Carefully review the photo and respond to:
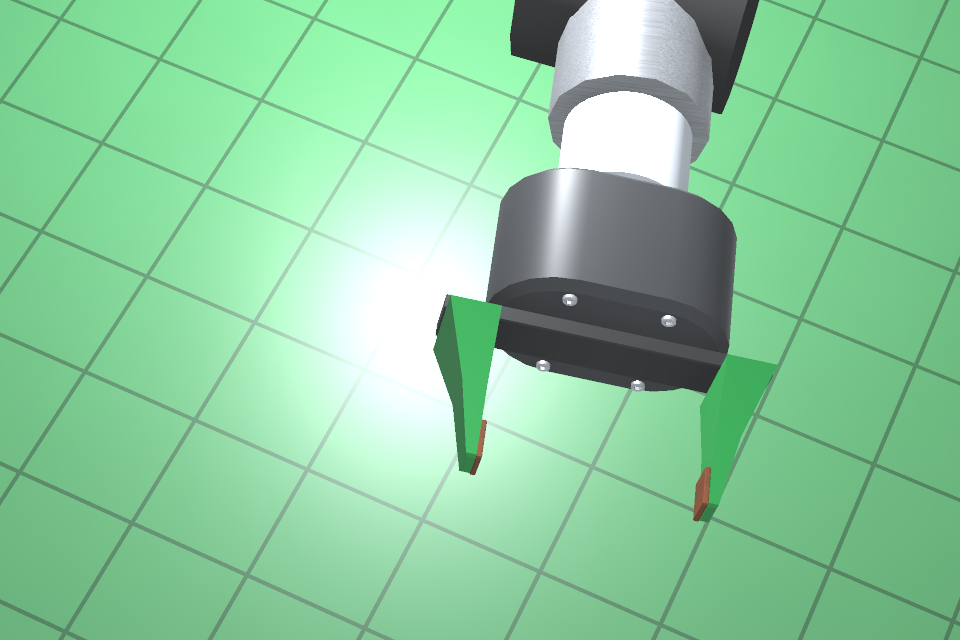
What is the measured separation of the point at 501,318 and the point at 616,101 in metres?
0.099

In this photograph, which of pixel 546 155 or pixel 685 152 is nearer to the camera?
pixel 685 152

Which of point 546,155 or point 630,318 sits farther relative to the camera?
point 546,155

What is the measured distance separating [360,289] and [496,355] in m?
0.064

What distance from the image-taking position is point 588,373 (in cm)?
76.7

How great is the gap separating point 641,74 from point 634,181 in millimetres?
48

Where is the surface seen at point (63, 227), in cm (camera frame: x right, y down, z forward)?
(-17.5, -3.9, 92.4)

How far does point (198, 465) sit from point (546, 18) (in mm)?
223

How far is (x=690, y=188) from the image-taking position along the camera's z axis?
3.096 feet

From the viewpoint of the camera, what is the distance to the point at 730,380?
2.409 ft

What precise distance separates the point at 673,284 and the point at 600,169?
2.19 inches

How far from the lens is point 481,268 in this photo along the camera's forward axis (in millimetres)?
920

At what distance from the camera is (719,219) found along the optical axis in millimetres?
761

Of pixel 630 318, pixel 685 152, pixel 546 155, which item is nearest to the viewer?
pixel 630 318

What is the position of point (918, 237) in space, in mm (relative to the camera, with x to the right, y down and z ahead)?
(186, -35, 935)

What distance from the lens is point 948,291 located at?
36.27 inches

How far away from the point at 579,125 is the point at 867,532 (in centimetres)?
20.7

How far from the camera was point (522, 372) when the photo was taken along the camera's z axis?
0.895 metres

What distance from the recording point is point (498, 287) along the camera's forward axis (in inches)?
29.18

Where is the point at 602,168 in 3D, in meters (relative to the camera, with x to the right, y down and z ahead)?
(0.043, -0.053, 0.766)

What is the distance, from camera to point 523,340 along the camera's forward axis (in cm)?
74.5

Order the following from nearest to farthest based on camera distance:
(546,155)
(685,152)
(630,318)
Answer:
(630,318) < (685,152) < (546,155)
